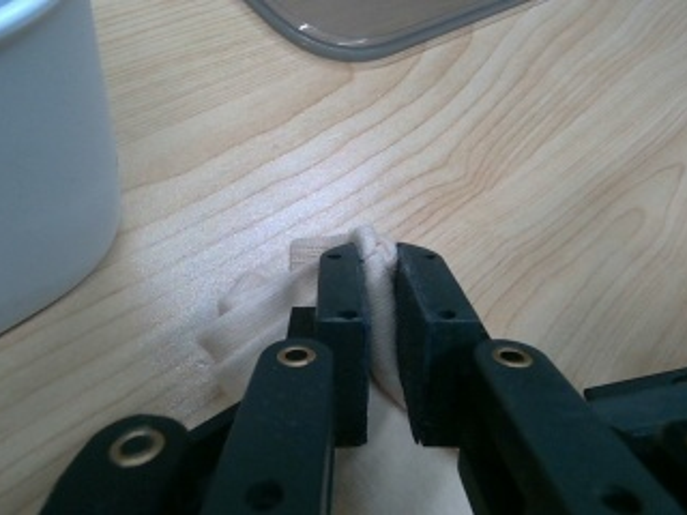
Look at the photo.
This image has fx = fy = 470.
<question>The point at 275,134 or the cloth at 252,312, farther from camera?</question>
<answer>The point at 275,134</answer>
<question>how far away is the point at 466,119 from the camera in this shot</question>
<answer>Around 0.199 metres</answer>
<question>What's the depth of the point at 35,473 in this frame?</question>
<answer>Around 0.099 metres</answer>
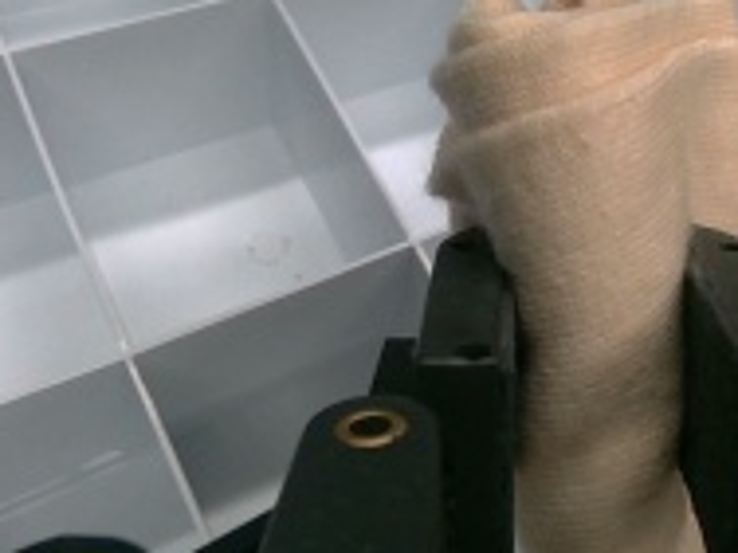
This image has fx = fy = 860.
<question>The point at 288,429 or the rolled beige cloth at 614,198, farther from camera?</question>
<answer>The point at 288,429</answer>
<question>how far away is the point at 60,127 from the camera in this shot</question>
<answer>Around 0.225 metres</answer>
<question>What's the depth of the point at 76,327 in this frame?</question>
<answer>Around 0.229 metres</answer>
